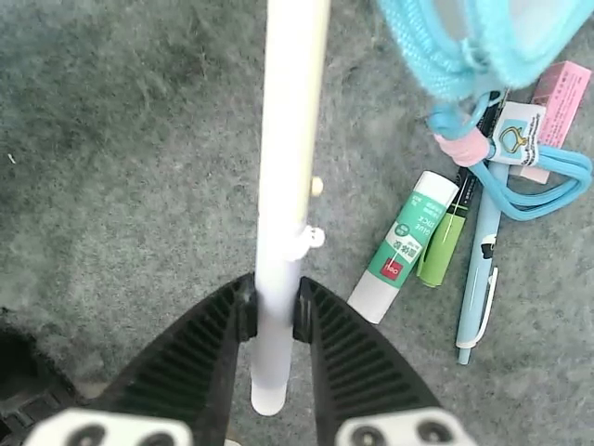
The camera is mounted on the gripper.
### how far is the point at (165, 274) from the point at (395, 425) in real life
16.7 centimeters.

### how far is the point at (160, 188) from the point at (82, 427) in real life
15.3 centimeters.

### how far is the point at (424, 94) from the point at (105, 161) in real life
16.3 centimeters.

